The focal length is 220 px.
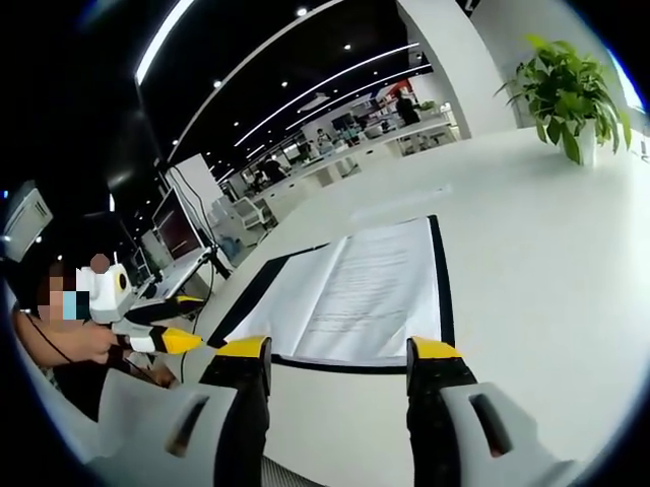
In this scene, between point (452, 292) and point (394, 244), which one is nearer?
point (452, 292)

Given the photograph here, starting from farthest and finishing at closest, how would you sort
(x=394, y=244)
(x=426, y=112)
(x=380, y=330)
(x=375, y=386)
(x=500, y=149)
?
(x=426, y=112)
(x=500, y=149)
(x=394, y=244)
(x=380, y=330)
(x=375, y=386)

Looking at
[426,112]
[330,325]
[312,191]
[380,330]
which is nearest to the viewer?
[380,330]

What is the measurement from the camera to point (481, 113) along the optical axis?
1.72 meters

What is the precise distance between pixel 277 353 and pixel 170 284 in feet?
1.75

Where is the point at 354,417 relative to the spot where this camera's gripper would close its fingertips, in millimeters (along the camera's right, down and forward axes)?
(17, 106, 37)

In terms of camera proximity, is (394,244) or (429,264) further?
(394,244)

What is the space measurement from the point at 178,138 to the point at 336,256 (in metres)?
4.28

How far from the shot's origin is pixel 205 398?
0.07 metres

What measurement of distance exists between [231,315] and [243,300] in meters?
0.05

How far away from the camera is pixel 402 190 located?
60.8 centimetres

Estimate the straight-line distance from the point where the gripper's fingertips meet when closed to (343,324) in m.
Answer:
0.15

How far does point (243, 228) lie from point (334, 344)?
11.821ft

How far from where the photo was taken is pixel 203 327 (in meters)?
0.47

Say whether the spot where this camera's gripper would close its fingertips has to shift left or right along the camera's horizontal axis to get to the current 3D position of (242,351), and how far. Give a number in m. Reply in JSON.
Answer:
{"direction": "left", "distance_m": 0.064}

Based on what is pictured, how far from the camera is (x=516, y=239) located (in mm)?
232

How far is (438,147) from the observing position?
34.63 inches

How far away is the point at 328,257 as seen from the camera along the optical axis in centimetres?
44.8

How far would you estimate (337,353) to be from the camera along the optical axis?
23.1 cm

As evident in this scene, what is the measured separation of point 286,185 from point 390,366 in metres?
3.05

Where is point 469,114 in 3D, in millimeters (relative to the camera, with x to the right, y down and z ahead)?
(1626, -1604, 1805)

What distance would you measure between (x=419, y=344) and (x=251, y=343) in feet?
0.37

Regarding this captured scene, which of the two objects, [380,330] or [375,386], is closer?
[375,386]

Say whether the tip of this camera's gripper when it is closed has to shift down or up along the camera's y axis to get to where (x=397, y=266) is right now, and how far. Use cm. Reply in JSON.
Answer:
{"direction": "up", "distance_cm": 3.3}

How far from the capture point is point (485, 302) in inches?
7.67

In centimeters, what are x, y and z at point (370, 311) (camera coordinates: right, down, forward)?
(4.7, 8.3, 26.5)

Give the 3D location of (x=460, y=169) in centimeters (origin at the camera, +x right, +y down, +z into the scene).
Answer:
(38.3, -23.6, 53.6)
